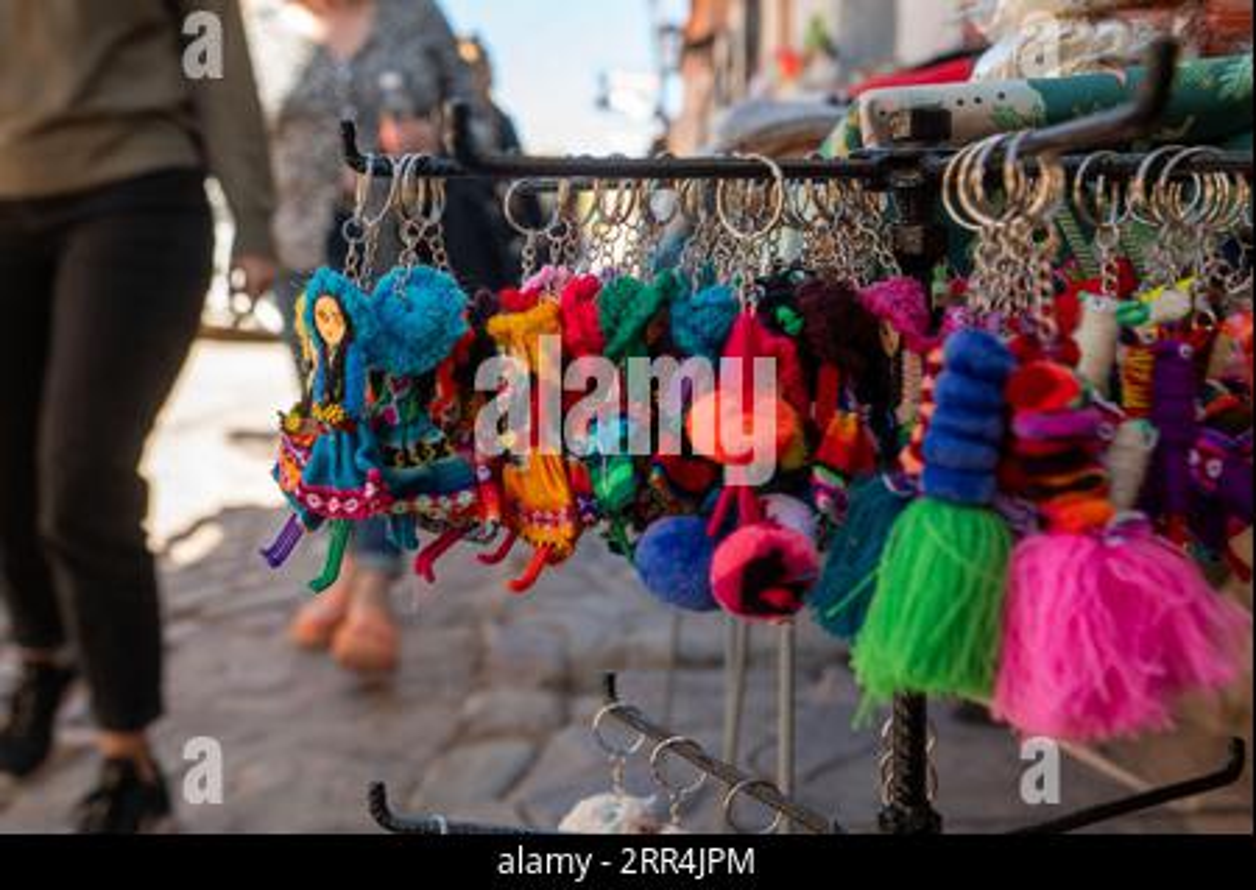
Operator: The metal rack bar at (x=715, y=765) is it farther from camera than the key ring at (x=774, y=205)? (yes/no)
Robot: Yes.
Operator: Give the depth of the pom-pom keychain at (x=947, y=545) relative to the camera. Roughly is fine.
Robot: It's 57 centimetres away.
Operator: Kindly provide the distance between the pom-pom keychain at (x=947, y=545) and the metal rack bar at (x=715, y=765). Roughly is fine.
Robot: Approximately 24 centimetres.
